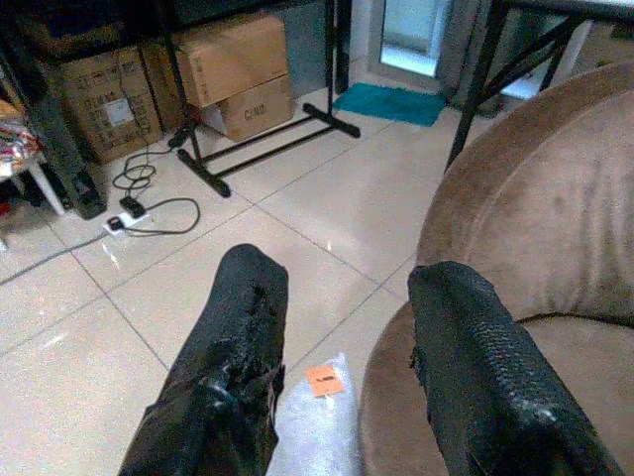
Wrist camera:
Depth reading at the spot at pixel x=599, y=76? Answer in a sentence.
The camera's distance to the spot at pixel x=599, y=76 comes out to 50.8 cm.
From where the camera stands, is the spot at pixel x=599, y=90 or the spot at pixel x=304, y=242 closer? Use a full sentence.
Of the spot at pixel x=599, y=90 and the spot at pixel x=304, y=242, the shallower in depth is the spot at pixel x=599, y=90.
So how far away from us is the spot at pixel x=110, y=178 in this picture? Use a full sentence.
The spot at pixel x=110, y=178 is at a depth of 154.7 cm.
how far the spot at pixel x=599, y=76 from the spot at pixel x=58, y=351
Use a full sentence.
The direct distance between the spot at pixel x=599, y=76 and the spot at pixel x=58, y=351 works out to 123.3 cm.
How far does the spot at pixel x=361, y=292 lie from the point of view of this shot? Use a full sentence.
Judging by eye, the spot at pixel x=361, y=292 is 112.8 cm from the camera.
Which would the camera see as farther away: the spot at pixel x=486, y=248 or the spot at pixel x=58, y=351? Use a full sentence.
Comparing the spot at pixel x=486, y=248 with the spot at pixel x=58, y=351, the object at greater depth is the spot at pixel x=58, y=351.
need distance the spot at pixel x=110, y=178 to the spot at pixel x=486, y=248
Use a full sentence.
The direct distance between the spot at pixel x=110, y=178 and the spot at pixel x=486, y=248 works out to 147.0 cm.
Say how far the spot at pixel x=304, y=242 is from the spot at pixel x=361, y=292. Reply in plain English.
Straight-line distance, the spot at pixel x=304, y=242 to the spot at pixel x=361, y=292: 25.4 cm.
